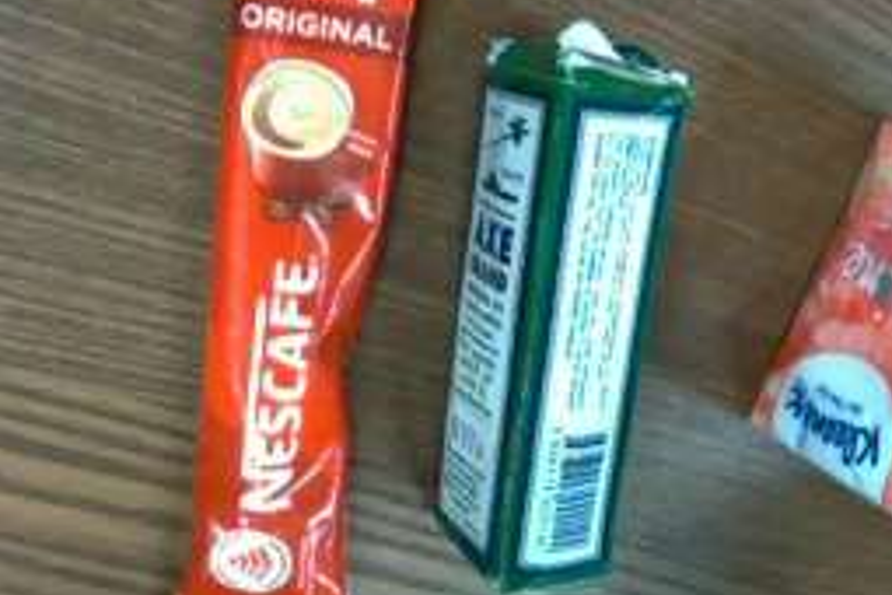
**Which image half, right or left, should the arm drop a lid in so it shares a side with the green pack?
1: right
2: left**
1

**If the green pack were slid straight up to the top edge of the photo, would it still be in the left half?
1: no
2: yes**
1

